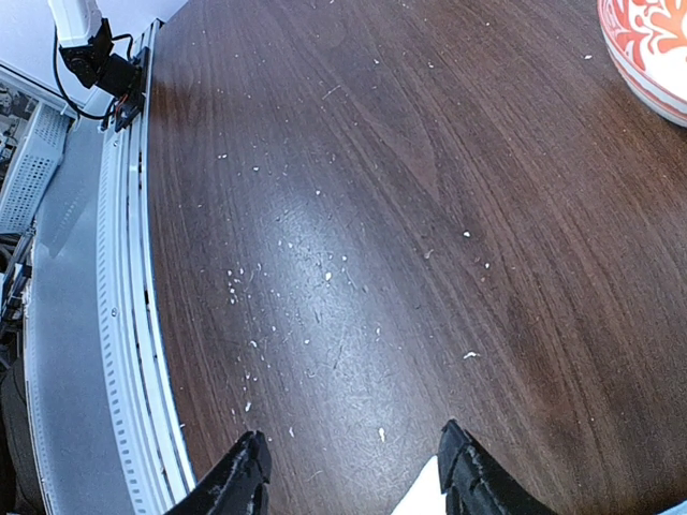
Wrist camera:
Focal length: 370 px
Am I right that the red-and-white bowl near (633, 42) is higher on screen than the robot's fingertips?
Yes.
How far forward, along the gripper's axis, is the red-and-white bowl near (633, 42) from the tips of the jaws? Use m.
About 0.123 m.
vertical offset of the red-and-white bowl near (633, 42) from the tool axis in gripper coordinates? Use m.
Up: 0.146 m.
